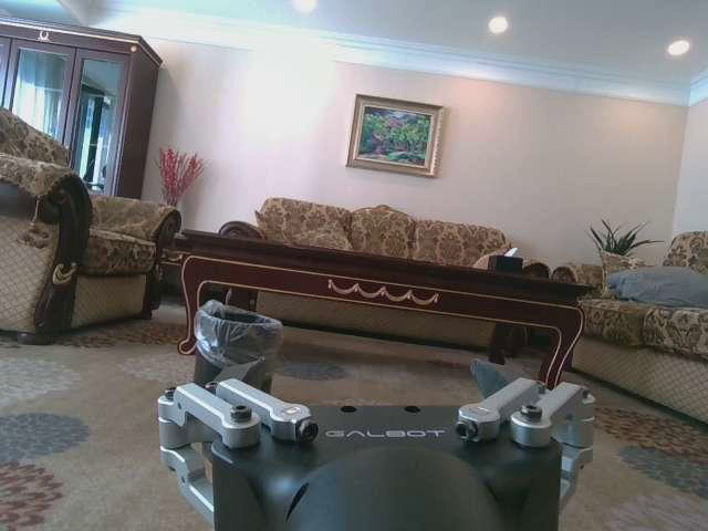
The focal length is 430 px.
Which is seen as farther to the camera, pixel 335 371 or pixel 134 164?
pixel 134 164

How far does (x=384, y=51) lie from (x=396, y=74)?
0.771 ft

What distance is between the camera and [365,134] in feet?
12.680

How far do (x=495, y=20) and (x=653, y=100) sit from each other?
1723mm

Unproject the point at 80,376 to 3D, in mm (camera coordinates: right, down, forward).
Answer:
(-822, 331, 1315)

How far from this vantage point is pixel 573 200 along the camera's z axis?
386.3cm

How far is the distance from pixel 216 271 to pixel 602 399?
179.4 centimetres

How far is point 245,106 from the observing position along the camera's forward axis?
387.3cm

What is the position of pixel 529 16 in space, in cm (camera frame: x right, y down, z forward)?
(136.2, -191.3, 325.7)

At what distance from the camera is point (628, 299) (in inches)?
86.90

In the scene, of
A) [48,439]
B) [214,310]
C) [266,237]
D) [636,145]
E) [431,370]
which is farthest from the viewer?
[636,145]

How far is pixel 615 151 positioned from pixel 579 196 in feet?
1.739

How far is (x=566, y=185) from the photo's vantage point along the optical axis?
12.680ft

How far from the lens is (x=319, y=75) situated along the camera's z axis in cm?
386.9

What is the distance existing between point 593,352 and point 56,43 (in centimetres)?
445.6

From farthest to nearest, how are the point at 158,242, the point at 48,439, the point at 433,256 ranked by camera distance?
the point at 433,256 > the point at 158,242 > the point at 48,439

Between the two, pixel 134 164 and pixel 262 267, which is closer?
pixel 262 267

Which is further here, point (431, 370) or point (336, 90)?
point (336, 90)

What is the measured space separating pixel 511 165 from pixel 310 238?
6.433 ft

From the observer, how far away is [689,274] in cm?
223.4

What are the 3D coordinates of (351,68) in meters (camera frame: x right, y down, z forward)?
(0.017, -1.795, 3.869)

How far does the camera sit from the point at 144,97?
3683 millimetres

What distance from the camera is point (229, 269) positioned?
1.782 m
